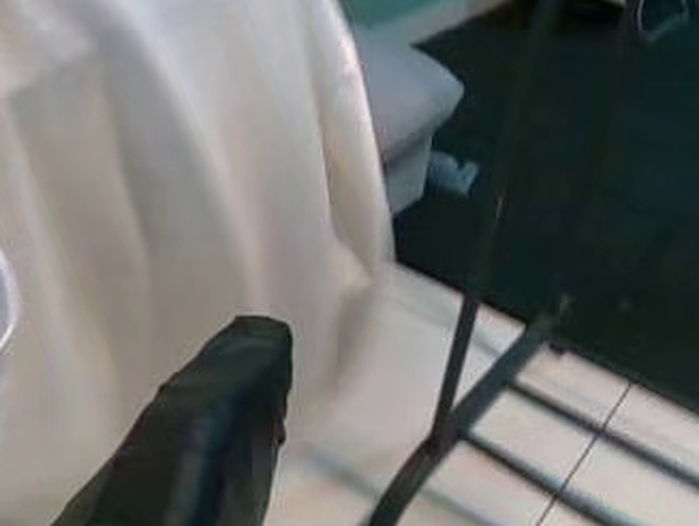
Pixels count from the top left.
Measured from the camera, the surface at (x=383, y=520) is 90.0 centimetres away.
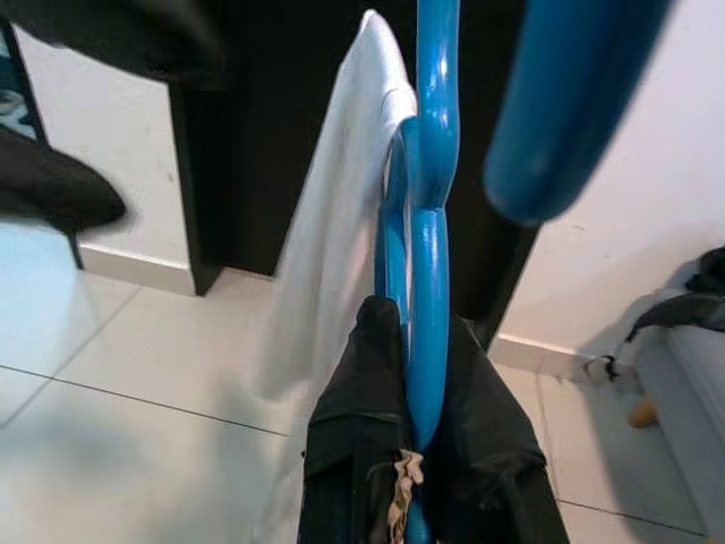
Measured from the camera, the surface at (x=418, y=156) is 8.5 centimetres away.
